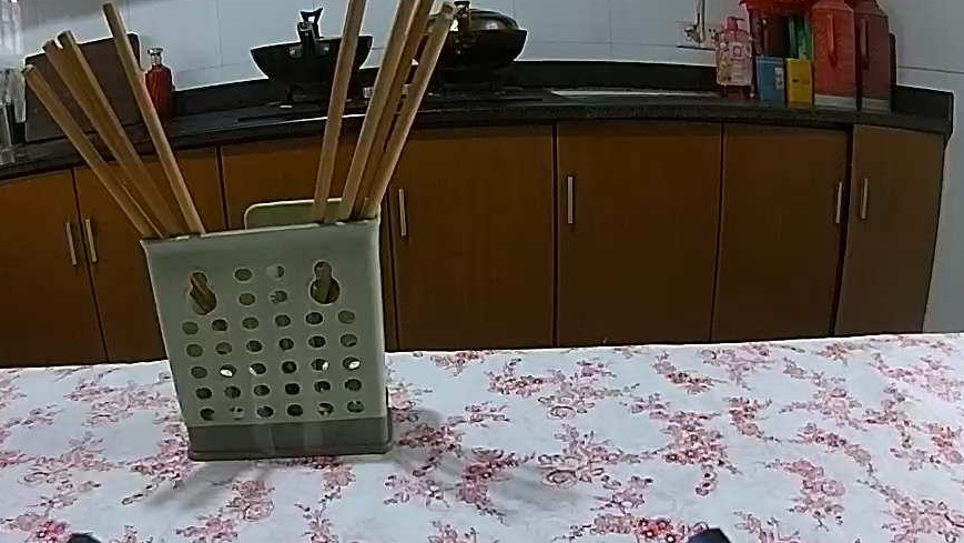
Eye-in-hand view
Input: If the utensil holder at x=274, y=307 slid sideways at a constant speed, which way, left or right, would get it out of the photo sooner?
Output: Left
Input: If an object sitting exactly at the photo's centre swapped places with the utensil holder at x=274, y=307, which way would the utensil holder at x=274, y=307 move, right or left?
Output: Right
